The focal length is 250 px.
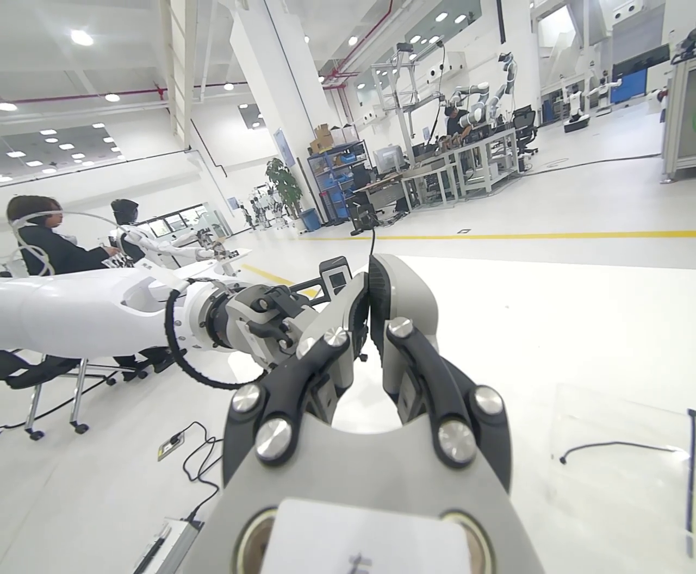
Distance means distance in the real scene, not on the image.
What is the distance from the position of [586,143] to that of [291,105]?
5.182 meters

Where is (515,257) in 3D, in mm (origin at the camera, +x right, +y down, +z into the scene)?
(1172, -89, 1932)

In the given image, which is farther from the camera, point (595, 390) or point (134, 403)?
point (134, 403)

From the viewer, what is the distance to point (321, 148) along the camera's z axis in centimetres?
453.9

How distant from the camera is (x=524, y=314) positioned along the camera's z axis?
1.349 ft

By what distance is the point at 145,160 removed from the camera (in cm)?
548.0

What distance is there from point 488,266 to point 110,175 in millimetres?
7611

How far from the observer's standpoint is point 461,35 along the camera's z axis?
520.7 cm

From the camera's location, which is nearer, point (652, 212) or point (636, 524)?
point (636, 524)

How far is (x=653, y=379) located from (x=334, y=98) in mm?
7732

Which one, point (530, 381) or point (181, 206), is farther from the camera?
point (181, 206)

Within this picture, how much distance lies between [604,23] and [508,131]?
3.780m

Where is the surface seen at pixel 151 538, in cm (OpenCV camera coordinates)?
(-76.8, 95.7, 84.8)

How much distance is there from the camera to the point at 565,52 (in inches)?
195.20

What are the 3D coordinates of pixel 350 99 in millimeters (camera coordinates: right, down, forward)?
(-467, -4443, 6362)

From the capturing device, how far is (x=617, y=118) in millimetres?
4805

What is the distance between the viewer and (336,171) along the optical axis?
15.196 feet

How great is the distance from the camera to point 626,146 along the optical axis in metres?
3.336

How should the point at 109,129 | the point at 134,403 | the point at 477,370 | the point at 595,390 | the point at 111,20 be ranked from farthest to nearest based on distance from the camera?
the point at 109,129, the point at 111,20, the point at 134,403, the point at 477,370, the point at 595,390

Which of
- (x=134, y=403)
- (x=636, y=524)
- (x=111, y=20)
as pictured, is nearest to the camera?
(x=636, y=524)

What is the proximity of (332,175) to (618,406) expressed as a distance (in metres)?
4.887

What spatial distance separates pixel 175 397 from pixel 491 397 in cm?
229.1

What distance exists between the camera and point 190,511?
0.958 m
